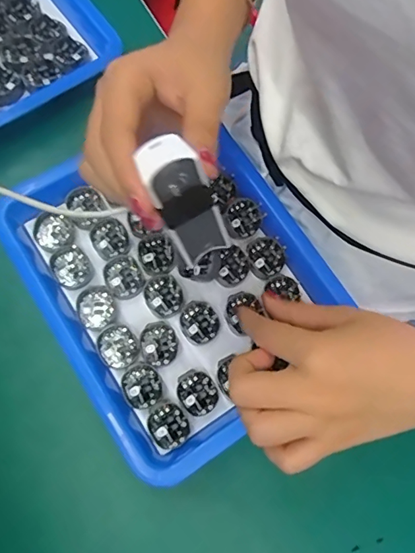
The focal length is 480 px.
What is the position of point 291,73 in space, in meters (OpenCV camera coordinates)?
(0.054, -0.132, 0.308)

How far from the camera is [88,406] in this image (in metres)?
0.326

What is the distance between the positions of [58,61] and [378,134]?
26.4 cm

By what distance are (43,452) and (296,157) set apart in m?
0.248

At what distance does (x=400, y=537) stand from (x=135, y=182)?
27.1 cm

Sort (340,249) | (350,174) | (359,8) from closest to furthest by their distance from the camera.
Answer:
(359,8), (350,174), (340,249)

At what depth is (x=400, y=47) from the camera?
0.185 metres

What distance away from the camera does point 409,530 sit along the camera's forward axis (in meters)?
0.302

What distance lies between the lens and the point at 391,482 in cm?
30.9

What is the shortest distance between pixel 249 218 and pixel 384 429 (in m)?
0.166

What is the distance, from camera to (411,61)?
18.4cm

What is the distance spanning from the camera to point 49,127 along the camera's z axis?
0.368m

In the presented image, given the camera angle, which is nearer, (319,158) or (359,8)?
(359,8)

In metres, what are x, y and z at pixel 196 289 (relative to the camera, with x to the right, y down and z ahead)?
(-0.007, 0.009, 0.338)

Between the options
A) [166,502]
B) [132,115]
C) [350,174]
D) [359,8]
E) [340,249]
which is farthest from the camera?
[340,249]

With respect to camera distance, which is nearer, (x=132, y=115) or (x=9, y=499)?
(x=132, y=115)

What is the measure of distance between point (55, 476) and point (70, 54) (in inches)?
12.14

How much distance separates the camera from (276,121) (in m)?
0.316

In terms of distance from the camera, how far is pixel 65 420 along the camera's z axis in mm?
322

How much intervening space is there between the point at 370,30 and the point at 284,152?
11.7cm

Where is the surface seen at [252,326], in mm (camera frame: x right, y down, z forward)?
(27, 30, 289)

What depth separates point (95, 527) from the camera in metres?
0.302

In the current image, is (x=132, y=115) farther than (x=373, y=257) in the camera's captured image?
No
